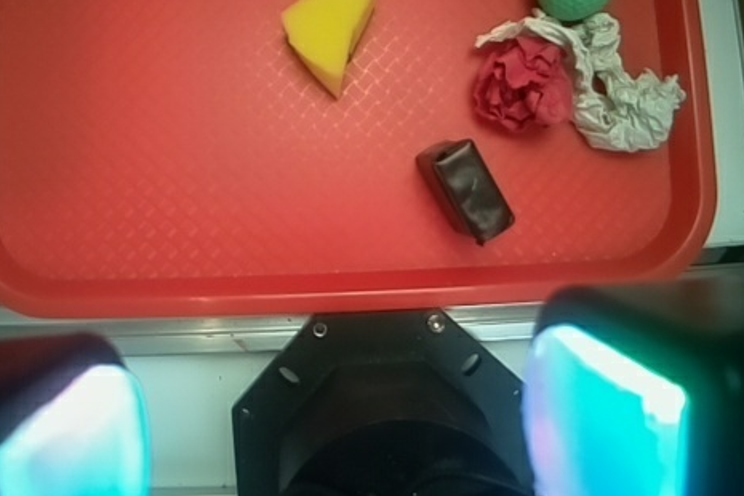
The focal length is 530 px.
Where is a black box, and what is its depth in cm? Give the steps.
Location: (466, 191)
Endpoints: (439, 144), (491, 239)
Apparent span = sqrt((491 - 439)^2 + (239 - 144)^2) = 108 px
Actual span: about 5.1 cm
Distance = focal length * actual span / apparent span = 530 * 5.1 / 108 = 25.0 cm
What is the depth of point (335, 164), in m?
0.285
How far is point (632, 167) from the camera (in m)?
0.286
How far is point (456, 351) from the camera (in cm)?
26.5
